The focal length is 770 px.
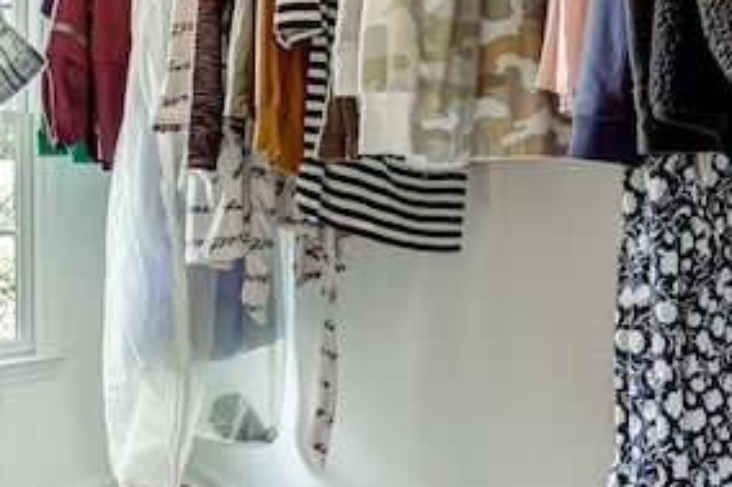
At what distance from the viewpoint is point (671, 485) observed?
35.3 inches

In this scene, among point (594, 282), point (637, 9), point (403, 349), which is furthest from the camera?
point (403, 349)

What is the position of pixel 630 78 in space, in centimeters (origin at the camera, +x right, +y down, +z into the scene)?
(25, -16, 74)

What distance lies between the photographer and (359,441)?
1.95m

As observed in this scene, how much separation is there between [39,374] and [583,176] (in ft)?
5.73

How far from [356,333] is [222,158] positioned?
0.68m

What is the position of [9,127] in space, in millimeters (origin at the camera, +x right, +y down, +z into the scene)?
(-1076, -352, 2240)

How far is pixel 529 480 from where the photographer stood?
156 cm

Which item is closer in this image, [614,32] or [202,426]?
[614,32]

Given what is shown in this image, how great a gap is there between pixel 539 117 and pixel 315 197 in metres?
0.45

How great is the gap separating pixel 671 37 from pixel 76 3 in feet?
5.44

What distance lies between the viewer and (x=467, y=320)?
5.41ft

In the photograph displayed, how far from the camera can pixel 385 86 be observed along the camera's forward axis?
994 mm

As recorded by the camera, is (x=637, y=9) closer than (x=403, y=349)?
Yes

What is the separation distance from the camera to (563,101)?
2.99 feet

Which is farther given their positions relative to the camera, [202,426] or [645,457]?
[202,426]

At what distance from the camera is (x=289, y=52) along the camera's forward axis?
1.25 metres

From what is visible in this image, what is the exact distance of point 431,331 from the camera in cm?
173

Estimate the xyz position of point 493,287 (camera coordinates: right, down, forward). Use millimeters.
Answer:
(252, 79, 1589)

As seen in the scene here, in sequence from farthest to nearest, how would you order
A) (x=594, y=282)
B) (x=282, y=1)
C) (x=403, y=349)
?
1. (x=403, y=349)
2. (x=594, y=282)
3. (x=282, y=1)

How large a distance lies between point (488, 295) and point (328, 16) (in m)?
0.69

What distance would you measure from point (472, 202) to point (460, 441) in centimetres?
51

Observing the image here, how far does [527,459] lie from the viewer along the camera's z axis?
1564 mm
